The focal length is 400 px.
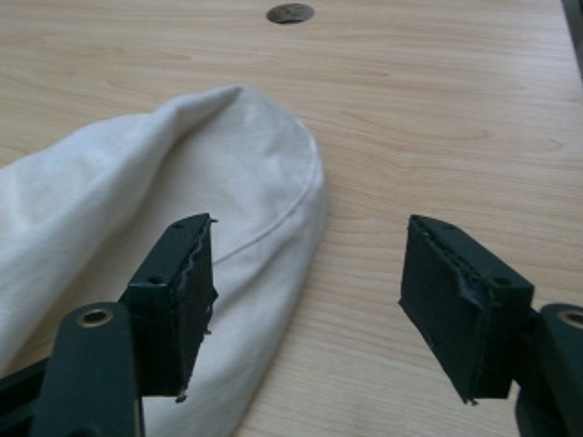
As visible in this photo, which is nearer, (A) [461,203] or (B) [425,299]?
(B) [425,299]

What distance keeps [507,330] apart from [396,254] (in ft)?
0.44

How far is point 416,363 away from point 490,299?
0.11 m

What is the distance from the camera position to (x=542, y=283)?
0.624 ft

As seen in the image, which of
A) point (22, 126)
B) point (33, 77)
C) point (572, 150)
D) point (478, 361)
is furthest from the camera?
point (33, 77)

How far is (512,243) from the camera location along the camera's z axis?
206 millimetres

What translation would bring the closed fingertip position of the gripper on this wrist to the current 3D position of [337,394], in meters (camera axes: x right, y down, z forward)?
(0.015, 0.063, 0.049)

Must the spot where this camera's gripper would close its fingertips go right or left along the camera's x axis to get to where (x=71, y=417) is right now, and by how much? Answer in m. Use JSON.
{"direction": "left", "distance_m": 0.031}

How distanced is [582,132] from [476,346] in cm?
25.1

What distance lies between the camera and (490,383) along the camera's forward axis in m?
0.07

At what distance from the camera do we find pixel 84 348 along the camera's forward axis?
5.9cm

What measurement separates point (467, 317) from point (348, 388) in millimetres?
101

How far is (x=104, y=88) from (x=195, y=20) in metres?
0.13

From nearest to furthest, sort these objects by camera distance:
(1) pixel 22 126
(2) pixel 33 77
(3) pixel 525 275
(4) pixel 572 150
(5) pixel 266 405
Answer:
1. (5) pixel 266 405
2. (3) pixel 525 275
3. (4) pixel 572 150
4. (1) pixel 22 126
5. (2) pixel 33 77

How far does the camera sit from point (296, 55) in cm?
34.1

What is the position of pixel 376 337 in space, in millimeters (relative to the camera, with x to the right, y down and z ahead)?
(37, 53, 176)

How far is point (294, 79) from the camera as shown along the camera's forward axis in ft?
1.04

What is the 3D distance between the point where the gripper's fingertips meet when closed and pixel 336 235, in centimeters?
10.4

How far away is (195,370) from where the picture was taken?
0.16 m

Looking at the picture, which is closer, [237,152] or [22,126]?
[237,152]

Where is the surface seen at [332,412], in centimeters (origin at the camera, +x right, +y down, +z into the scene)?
(1.6, 7.7, 15.7)

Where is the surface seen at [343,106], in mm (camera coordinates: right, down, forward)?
(37, -82, 290)

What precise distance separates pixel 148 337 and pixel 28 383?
0.02 m

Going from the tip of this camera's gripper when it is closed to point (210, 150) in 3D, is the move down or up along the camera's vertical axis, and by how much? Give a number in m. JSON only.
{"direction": "up", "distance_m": 0.048}

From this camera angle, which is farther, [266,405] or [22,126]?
[22,126]

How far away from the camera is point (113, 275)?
19.6 cm

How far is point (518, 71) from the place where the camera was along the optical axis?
308mm
